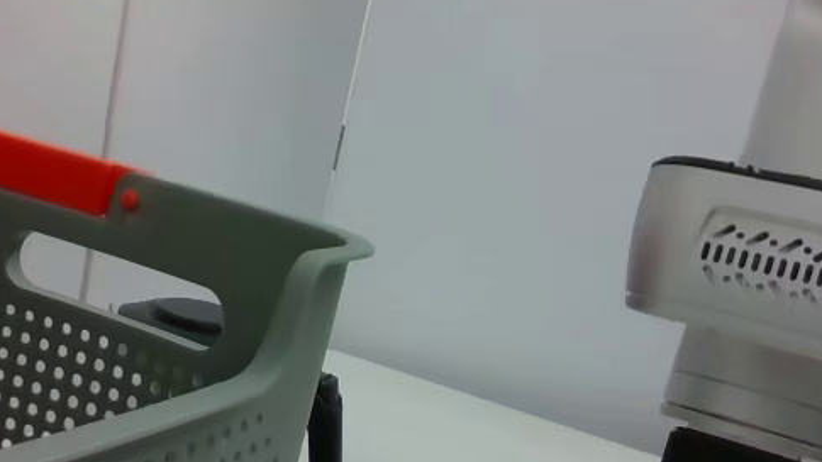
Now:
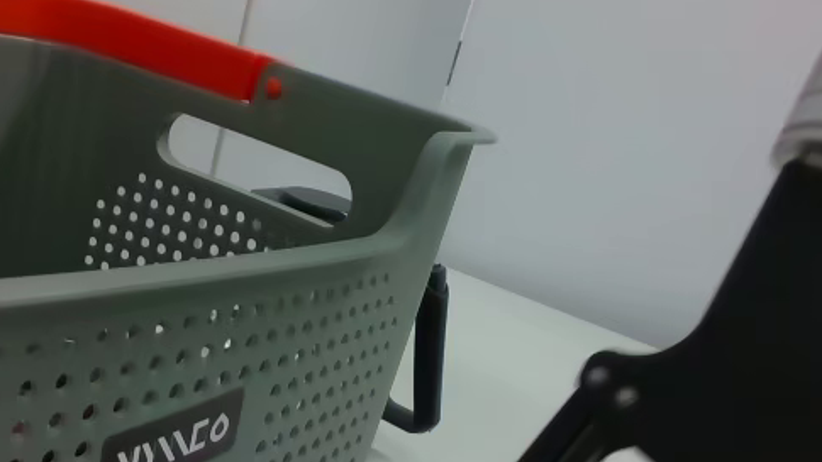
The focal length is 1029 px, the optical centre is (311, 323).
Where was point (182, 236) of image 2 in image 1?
[40, 365]
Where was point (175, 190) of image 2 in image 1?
[29, 315]
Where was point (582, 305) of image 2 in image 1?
[487, 385]
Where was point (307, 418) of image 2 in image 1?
out of view
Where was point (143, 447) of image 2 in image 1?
out of view
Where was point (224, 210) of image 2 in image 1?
[85, 335]
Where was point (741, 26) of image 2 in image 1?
[619, 98]
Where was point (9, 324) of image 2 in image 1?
out of view
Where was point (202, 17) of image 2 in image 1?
[60, 121]
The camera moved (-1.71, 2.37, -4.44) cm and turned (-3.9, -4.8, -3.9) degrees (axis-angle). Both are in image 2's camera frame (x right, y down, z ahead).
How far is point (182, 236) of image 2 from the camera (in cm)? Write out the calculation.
Match in image 1: (40, 365)
Lens distortion: small
Without the rotation = (40, 365) rotated by (3.9, 4.8, 3.9) degrees = (131, 280)
Parallax in x = 131 - 182 = -51 px
Pixels from centre = 131 - 311 = -180 px
Depth = (focal length × move right - pixels from centre × move ahead) / parallax = (1029 × (-1.71) - (-180) × (-4.44)) / (-51) = (-1759.59 - 799.2) / (-51) = -2558.79 / (-51) = 50.2 cm
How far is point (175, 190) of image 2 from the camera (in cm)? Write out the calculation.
Match in image 1: (29, 315)
Lens distortion: small
Without the rotation = (29, 315) rotated by (3.9, 4.8, 3.9) degrees = (123, 230)
Parallax in x = 123 - 175 = -52 px
Pixels from centre = 123 - 311 = -188 px
Depth = (focal length × move right - pixels from centre × move ahead) / parallax = (1029 × (-1.71) - (-188) × (-4.44)) / (-52) = (-1759.59 - 834.72) / (-52) = -2594.31 / (-52) = 49.9 cm
